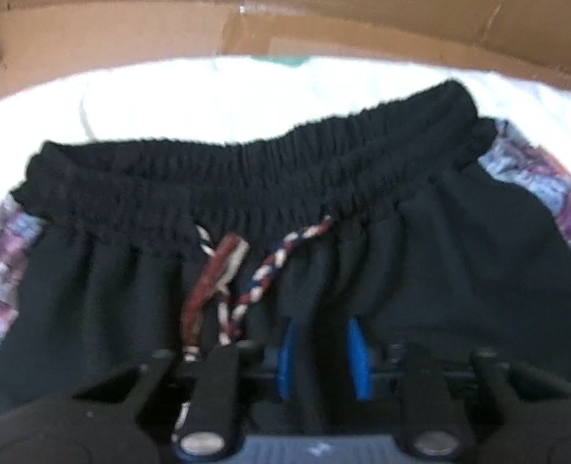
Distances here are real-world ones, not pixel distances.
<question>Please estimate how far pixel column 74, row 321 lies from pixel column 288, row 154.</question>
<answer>0.153 m</answer>
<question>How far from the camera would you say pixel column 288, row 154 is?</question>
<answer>0.219 m</answer>
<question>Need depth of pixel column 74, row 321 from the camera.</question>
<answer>0.192 m</answer>
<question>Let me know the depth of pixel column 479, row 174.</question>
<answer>0.215 m</answer>
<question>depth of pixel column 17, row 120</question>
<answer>0.251 m</answer>
